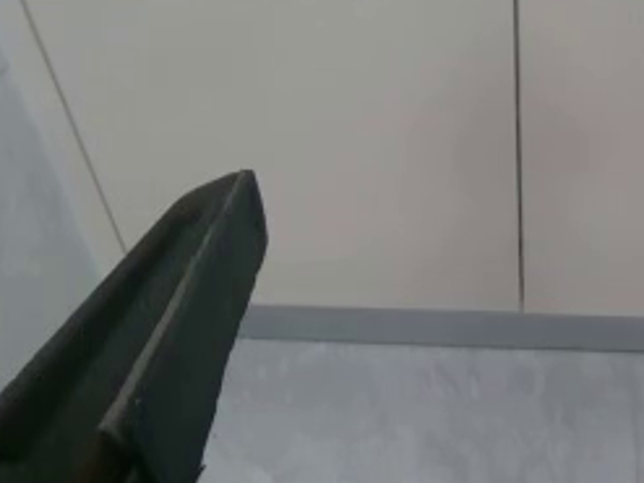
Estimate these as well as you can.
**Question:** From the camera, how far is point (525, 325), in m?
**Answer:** 0.98 m from the camera.

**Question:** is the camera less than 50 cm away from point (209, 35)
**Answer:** no

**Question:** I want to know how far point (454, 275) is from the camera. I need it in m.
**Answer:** It's roughly 0.90 m from the lens.

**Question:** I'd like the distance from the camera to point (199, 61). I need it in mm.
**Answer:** About 783 mm from the camera.

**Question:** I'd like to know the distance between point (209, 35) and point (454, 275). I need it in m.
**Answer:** Close to 0.34 m.

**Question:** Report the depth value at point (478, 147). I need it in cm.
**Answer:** I'd estimate 78 cm.

